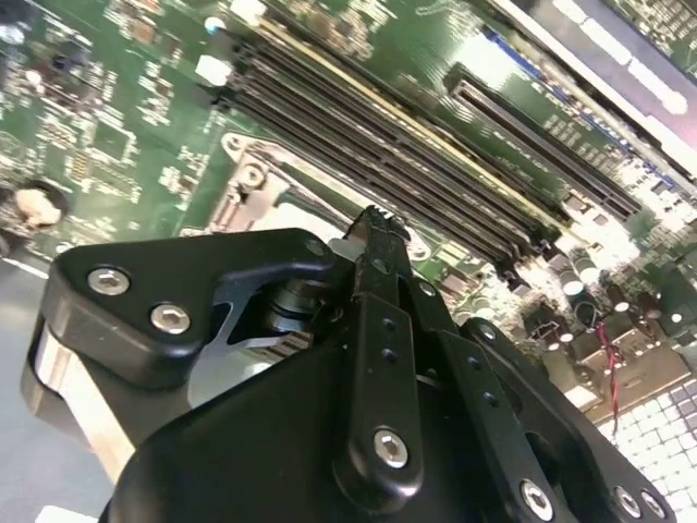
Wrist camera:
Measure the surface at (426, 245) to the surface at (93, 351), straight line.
Approximately 15.1 cm.

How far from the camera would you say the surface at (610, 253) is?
Approximately 19.1 cm.

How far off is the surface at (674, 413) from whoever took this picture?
Looks like 18.1 cm.

